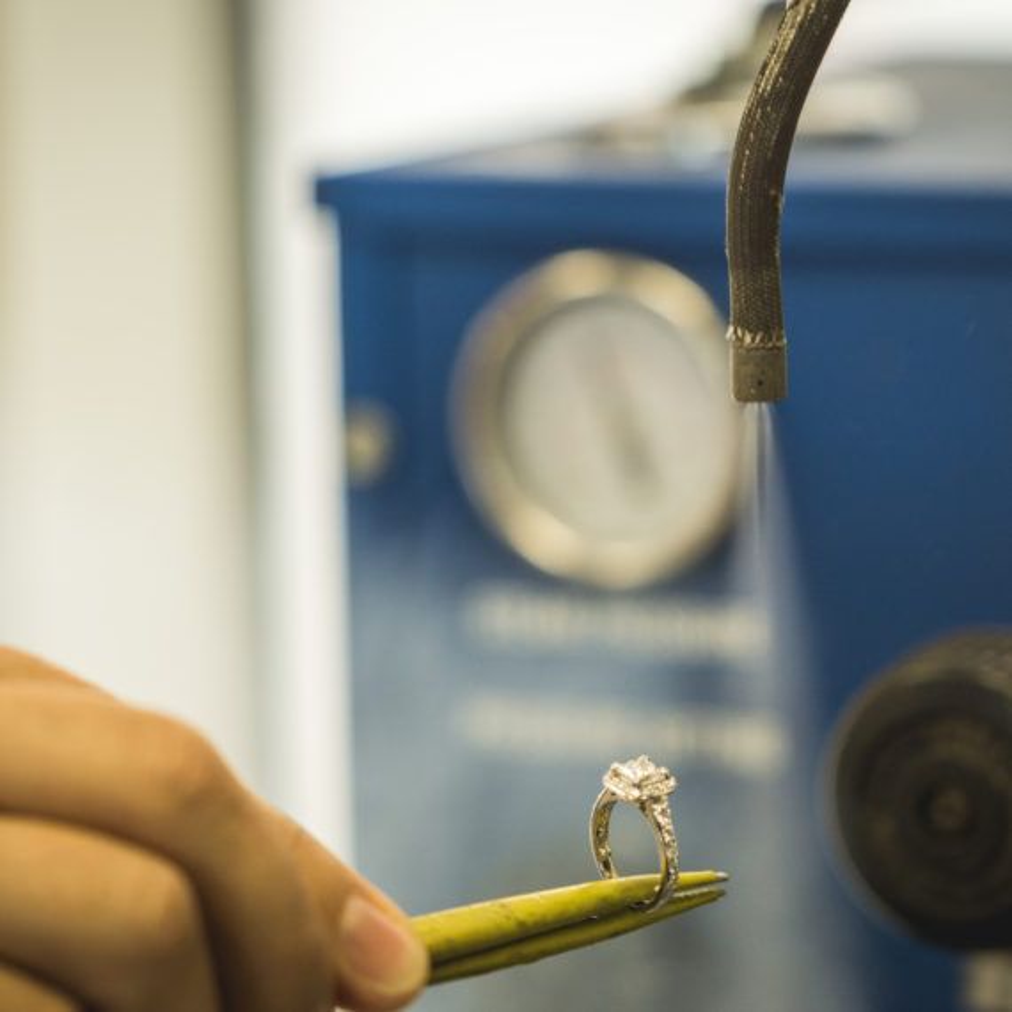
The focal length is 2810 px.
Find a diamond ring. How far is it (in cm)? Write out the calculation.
Location: (654, 810)
Opposite edges: (629, 760), (654, 908)
Size in pixels = sqrt((654 - 629)^2 + (908 - 760)^2) = 150 px
Physical size ≈ 2.6 cm
Distance = focal length * physical size / size in pixels = 2810 * 2.6 / 150 = 48.7 cm
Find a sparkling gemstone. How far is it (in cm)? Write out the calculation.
Location: (640, 780)
Opposite edges: (604, 776), (677, 783)
Size in pixels = sqrt((677 - 604)^2 + (783 - 776)^2) = 73 px
Physical size ≈ 1.3 cm
Distance = focal length * physical size / size in pixels = 2810 * 1.3 / 73 = 50.0 cm
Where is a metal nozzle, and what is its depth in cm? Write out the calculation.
Location: (759, 370)
Opposite edges: (751, 341), (766, 402)
Size in pixels = sqrt((766 - 751)^2 + (402 - 341)^2) = 63 px
Physical size ≈ 1.0 cm
Distance = focal length * physical size / size in pixels = 2810 * 1.0 / 63 = 44.6 cm
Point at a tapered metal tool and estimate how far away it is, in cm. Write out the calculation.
Location: (551, 922)
Opposite edges: (426, 947), (725, 879)
Size in pixels = sqrt((725 - 426)^2 + (947 - 879)^2) = 307 px
Physical size ≈ 5.0 cm
Distance = focal length * physical size / size in pixels = 2810 * 5.0 / 307 = 45.8 cm
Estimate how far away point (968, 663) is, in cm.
68.3
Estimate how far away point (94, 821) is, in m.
0.426
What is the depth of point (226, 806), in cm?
42.9
